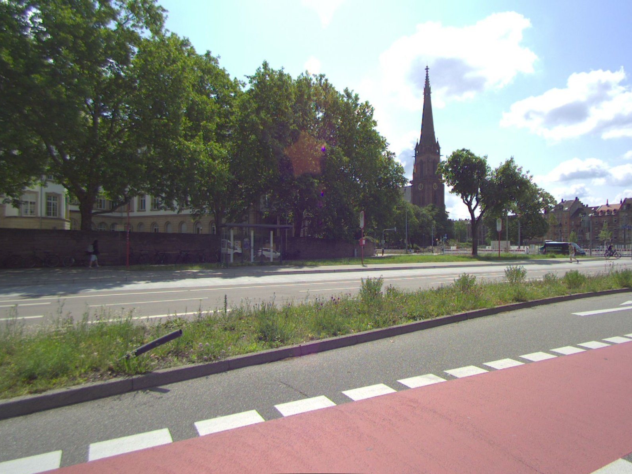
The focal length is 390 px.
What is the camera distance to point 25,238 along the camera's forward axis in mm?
22650

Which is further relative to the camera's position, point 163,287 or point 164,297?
point 163,287

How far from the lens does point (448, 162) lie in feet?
134

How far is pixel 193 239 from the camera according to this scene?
30.8m

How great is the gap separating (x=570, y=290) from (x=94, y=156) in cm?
2304

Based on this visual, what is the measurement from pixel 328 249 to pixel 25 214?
1411 inches

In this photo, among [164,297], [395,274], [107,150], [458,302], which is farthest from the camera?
[107,150]

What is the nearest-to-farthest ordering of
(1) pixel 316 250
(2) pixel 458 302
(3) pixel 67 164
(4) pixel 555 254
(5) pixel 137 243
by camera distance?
(2) pixel 458 302, (3) pixel 67 164, (5) pixel 137 243, (4) pixel 555 254, (1) pixel 316 250

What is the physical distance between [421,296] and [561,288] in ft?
17.4

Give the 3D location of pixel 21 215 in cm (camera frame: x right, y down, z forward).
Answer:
(-3448, -238, 4600)

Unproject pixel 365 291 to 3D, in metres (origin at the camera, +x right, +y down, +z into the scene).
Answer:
(1.10, 1.15, 8.50)

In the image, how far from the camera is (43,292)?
526 inches

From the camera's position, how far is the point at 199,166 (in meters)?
22.6

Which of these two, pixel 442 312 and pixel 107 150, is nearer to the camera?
pixel 442 312

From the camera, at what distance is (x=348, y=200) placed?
170ft

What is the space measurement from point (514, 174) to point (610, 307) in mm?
33661

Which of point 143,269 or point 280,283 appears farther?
point 143,269

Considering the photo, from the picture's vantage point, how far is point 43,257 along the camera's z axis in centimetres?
2325

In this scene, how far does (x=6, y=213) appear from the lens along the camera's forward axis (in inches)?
1822

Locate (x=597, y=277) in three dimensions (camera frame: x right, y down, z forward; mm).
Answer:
(10007, 1400, 13703)

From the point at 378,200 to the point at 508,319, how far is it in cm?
4242

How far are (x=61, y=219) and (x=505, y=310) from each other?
54.3m

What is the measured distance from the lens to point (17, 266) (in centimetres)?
2138
